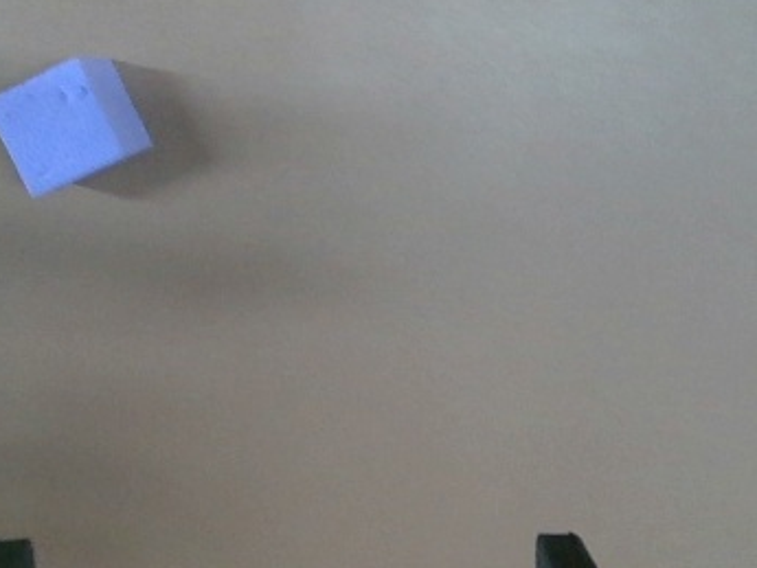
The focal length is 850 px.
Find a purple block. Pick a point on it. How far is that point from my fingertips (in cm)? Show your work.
Where the fingertips would meet: at (289, 547), depth ≈ 16.4 cm
Purple block: at (66, 123), depth ≈ 46.4 cm
Ahead = object depth − fingertip depth = 46.4 − 16.4 = 30.0 cm
Right of the fingertips ≈ -14.2 cm
Down from the fingertips ≈ -12.2 cm
Straight-line distance = √(ahead² + right² + down²) = √(30.0² + (-14.2)² + (-12.2)²) = 35.4 cm
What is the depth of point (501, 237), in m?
0.53
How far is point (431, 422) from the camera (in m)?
0.56
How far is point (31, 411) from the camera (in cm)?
57.1
